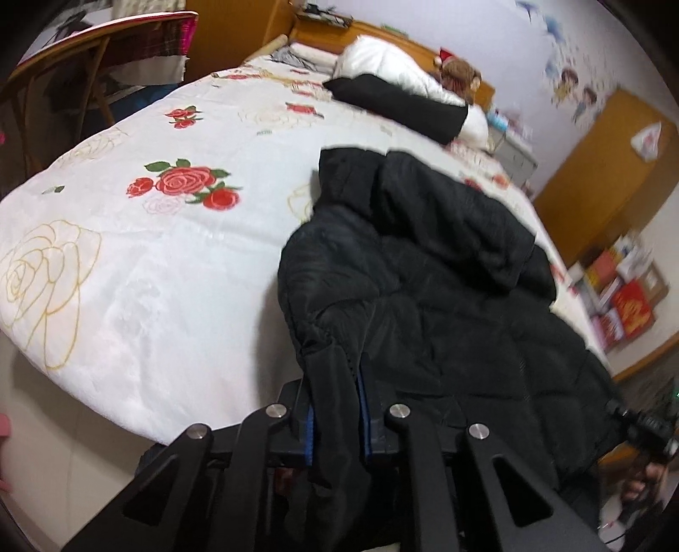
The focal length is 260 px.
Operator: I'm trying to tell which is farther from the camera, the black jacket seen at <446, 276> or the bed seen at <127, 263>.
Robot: The black jacket
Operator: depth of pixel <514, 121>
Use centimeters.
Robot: 127.9 centimeters
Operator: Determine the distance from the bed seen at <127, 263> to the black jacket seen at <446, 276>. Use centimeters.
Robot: 32.9 centimeters
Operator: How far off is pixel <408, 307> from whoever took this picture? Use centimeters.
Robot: 21.7 centimeters
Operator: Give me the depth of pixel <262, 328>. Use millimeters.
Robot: 175 millimeters
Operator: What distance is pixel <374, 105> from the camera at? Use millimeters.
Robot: 782 millimeters
